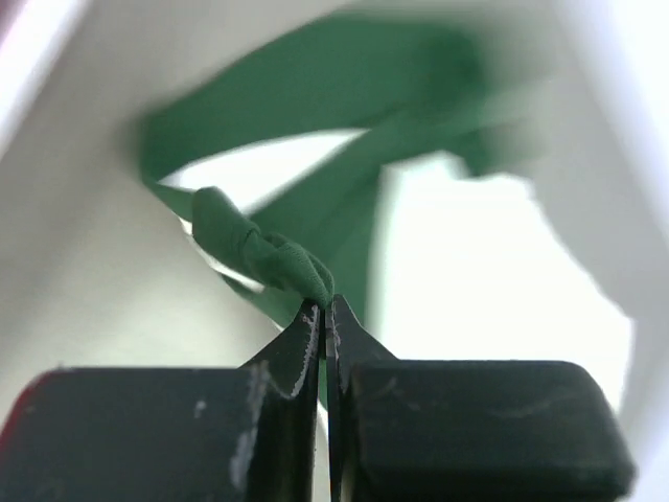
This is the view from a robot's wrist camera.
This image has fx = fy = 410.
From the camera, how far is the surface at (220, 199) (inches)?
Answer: That's 10.1 in.
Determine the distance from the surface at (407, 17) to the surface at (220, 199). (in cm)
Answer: They're about 21.3 cm apart.
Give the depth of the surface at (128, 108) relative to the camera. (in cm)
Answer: It's roughly 24.6 cm from the lens.
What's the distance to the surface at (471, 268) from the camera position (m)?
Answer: The surface at (471, 268) sits about 0.397 m away.
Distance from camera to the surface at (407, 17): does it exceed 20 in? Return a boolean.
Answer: false
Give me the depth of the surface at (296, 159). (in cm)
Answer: Depth: 29.8 cm.
